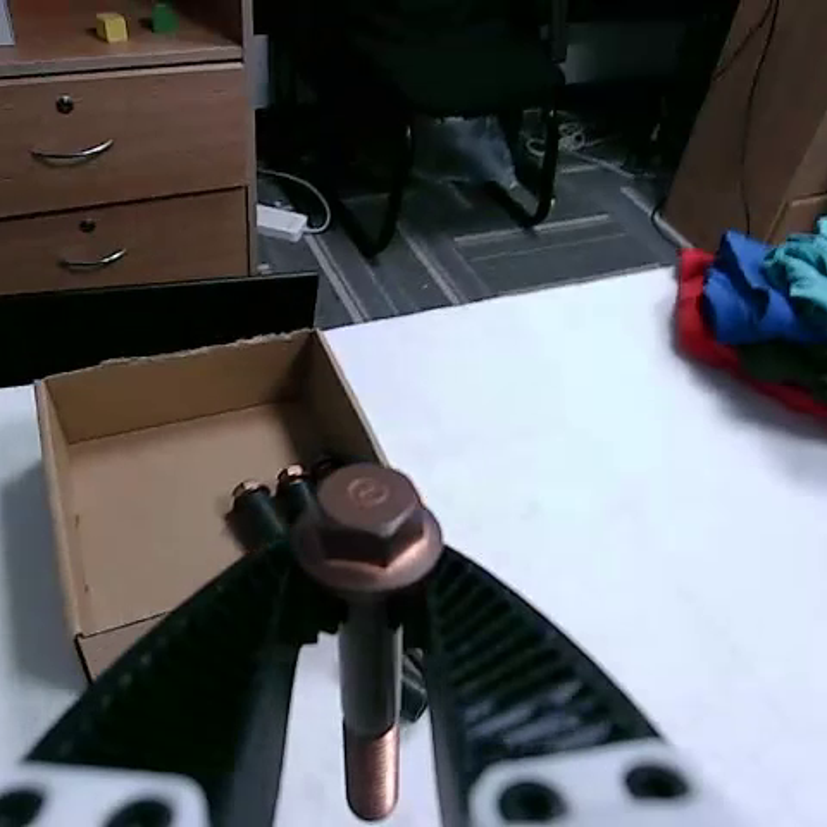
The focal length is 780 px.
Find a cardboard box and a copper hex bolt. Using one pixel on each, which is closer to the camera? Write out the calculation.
Cardboard box: pixel (149, 440), depth ≈ 43.5 cm
Copper hex bolt: pixel (371, 541), depth ≈ 11.3 cm
Depths: 11.3 < 43.5
Answer: copper hex bolt
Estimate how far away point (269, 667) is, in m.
0.097
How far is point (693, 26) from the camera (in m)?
2.241
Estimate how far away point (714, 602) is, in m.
0.400
